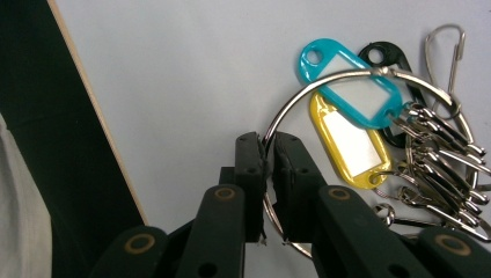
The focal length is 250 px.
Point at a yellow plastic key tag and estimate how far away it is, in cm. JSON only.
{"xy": [354, 146], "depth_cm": 10.8}
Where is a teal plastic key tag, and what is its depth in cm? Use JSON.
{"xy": [365, 97], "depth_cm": 10.6}
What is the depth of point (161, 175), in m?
0.11
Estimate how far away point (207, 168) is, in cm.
11.3
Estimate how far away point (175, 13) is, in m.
0.11
